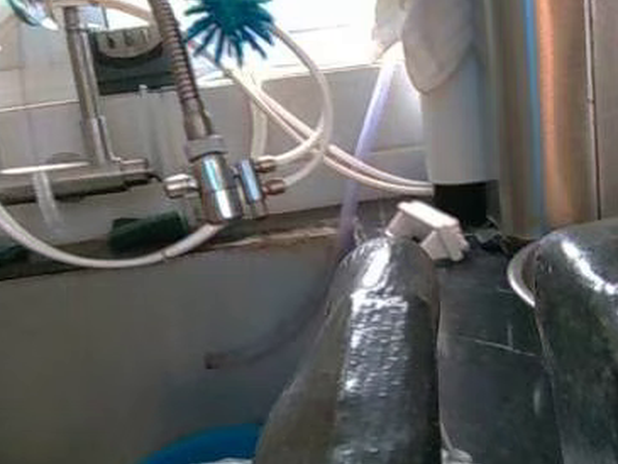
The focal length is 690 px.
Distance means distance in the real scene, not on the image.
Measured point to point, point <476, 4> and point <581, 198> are 150 millimetres apart.
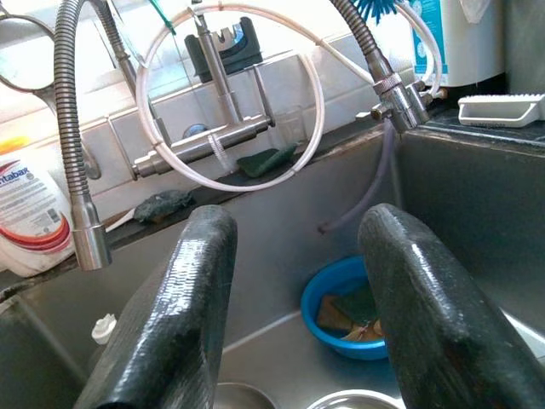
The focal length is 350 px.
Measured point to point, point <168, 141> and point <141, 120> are 39 millimetres apart.
